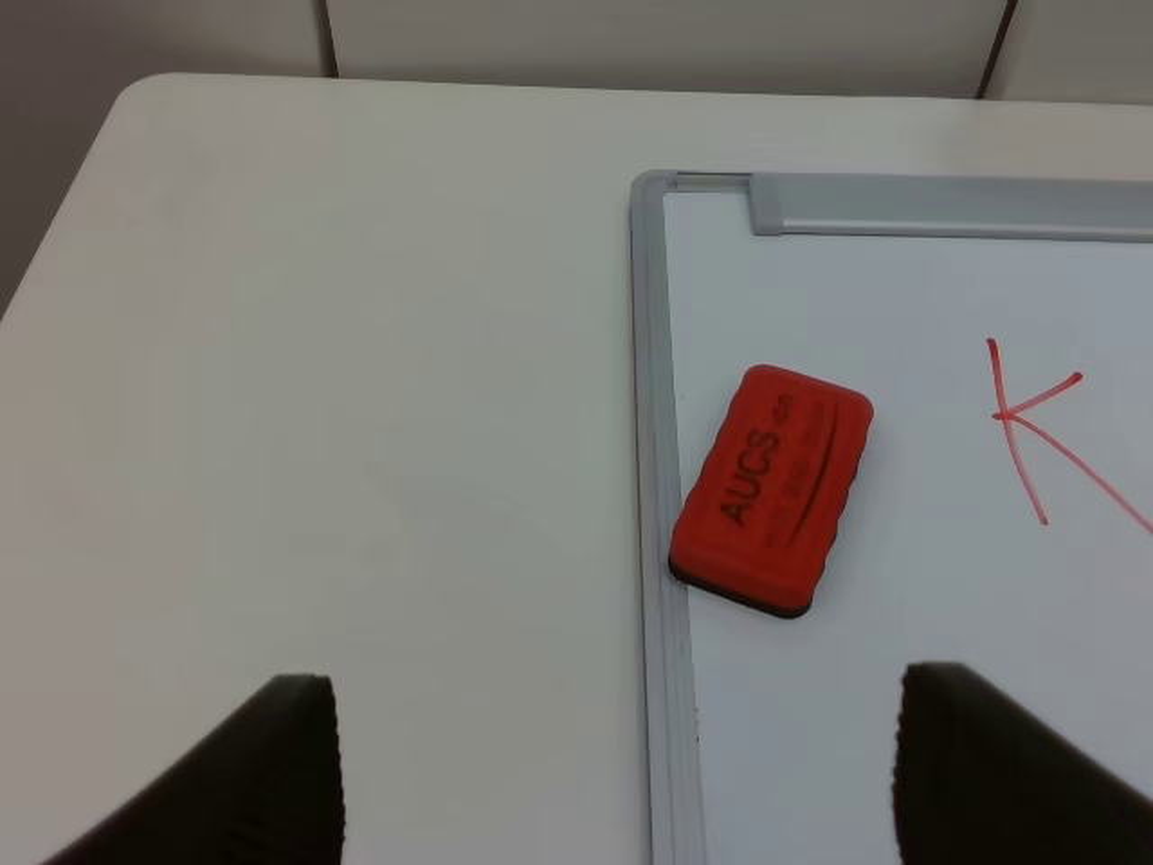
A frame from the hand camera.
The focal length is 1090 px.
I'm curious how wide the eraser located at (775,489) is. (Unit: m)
0.056 metres
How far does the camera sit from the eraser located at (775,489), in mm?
437 millimetres
